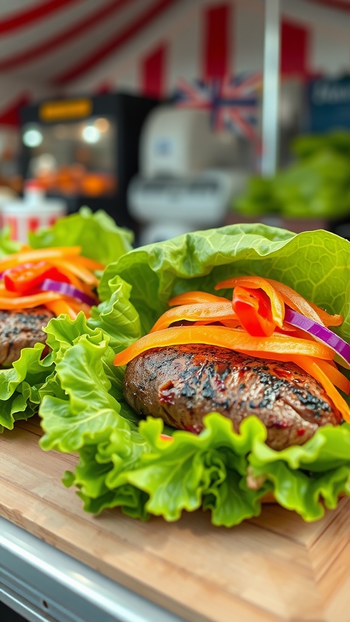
The yellow sign near (65, 109) has a depth from the camera of 3.44 m.
The nearer to the camera, of the union jack flag and the spot at (266, 475), is the spot at (266, 475).
The actual distance between the white appliance near (183, 174) and the yellow sign near (65, 109) is close to 0.61 m.
The white appliance sits 3.17 m from the camera.
From the viewpoint of this photo, the spot at (146, 375) is 1.61 m away.
The straight-line distance between the union jack flag near (225, 101) and the spot at (146, 375) is 2.18 m.
From the camera's viewpoint, the farther of the spot at (93, 180) and the spot at (310, 382) is the spot at (93, 180).
